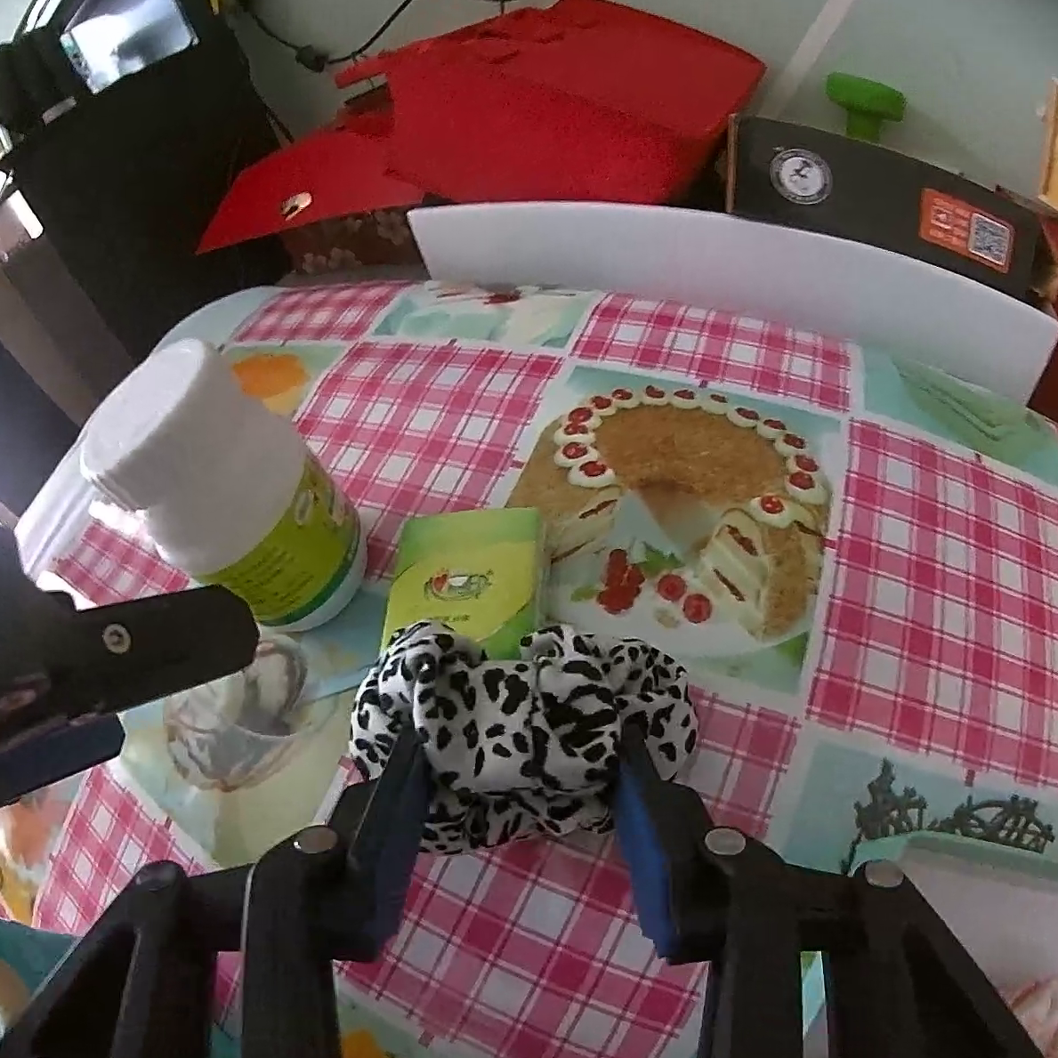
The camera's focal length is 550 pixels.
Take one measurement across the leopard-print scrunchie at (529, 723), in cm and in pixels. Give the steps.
Real span ~ 5.0 cm
Opposite edges: (519, 841), (526, 634)
Apparent span = sqrt((526 - 519)**2 + (841 - 634)**2) = 207 px
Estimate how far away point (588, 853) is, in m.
0.134
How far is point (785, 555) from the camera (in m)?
0.161
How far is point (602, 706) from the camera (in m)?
0.115
